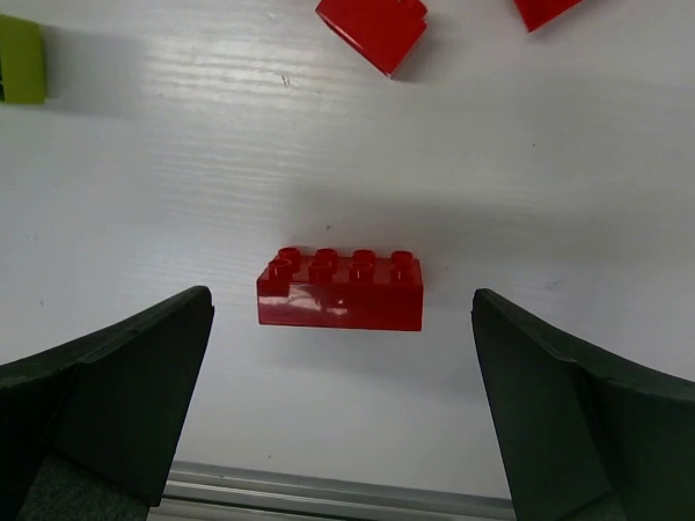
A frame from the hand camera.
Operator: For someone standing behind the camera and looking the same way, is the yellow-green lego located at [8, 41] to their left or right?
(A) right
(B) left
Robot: (B) left
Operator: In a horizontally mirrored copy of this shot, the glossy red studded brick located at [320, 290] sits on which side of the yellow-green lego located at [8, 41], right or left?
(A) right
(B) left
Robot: (B) left
